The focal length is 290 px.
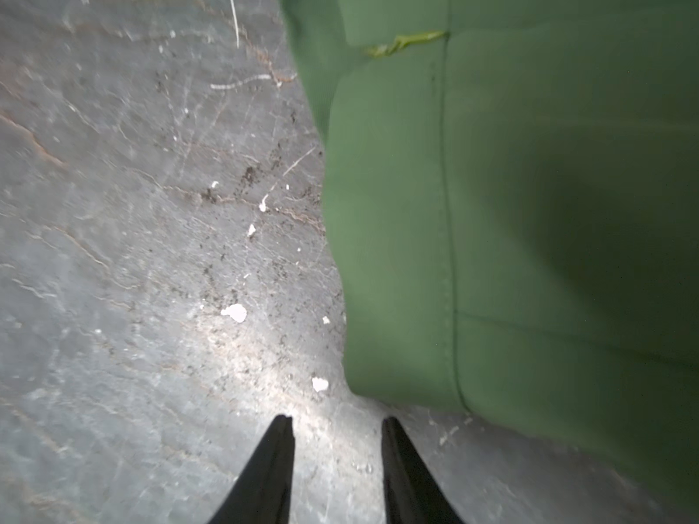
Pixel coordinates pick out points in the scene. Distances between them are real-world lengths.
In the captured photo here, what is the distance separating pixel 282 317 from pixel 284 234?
37mm

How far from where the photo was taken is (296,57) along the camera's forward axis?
0.460 feet

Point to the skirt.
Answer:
[571, 227]

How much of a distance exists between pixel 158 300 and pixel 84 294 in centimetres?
4.5

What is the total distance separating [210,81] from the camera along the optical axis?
0.487ft

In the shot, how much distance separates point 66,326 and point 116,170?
0.08 m

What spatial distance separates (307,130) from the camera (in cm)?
14.1

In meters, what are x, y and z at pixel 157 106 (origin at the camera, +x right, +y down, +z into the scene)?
(-0.102, -0.077, 0.152)

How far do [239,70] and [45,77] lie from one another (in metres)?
0.12

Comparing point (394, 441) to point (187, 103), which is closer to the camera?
point (394, 441)

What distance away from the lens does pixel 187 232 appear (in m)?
0.15

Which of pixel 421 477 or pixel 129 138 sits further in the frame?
pixel 129 138

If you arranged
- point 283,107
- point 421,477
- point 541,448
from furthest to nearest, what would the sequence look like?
point 283,107 > point 541,448 > point 421,477

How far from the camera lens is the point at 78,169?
0.16 metres

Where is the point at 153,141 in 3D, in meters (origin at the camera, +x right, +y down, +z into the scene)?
(-0.103, -0.059, 0.151)

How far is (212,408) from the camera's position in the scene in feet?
0.46

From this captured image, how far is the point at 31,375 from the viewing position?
153 millimetres

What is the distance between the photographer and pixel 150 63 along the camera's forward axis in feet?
0.50
